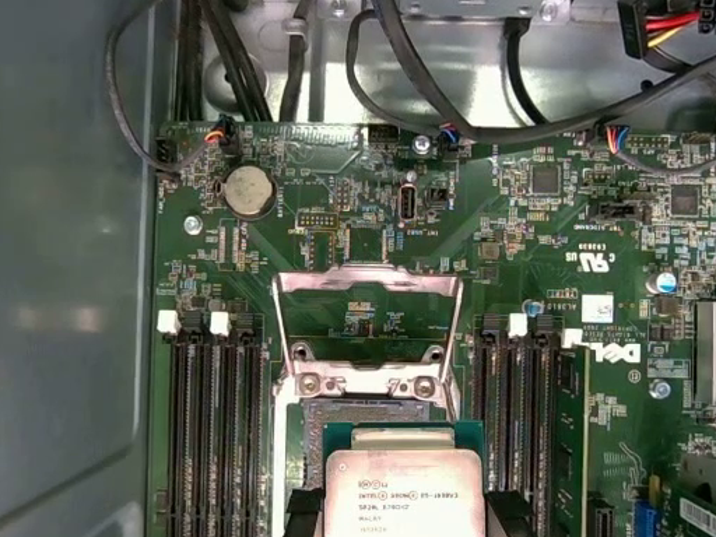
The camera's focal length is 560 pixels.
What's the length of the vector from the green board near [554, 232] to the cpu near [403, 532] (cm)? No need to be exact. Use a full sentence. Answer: As the crow flies, the green board near [554, 232] to the cpu near [403, 532] is 14 cm.
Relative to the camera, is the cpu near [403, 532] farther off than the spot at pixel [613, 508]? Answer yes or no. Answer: no
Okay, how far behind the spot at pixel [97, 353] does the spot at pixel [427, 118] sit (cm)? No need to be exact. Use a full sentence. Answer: Behind the spot at pixel [97, 353], at a greater camera distance, sits the spot at pixel [427, 118], by 5 cm.
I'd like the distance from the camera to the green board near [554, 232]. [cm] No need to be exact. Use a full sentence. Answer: Relative to the camera, the green board near [554, 232] sits at a depth of 23 cm.
